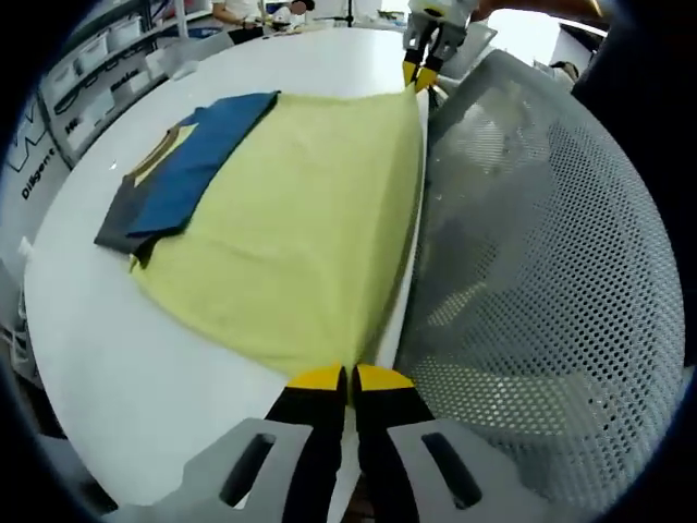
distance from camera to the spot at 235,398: 12.2 cm
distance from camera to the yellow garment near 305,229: 17.4 cm
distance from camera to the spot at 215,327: 13.8 cm
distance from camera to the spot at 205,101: 33.1 cm
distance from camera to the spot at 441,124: 28.7 cm
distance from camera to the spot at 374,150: 22.5 cm
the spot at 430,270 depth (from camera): 17.2 cm
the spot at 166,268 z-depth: 15.5 cm
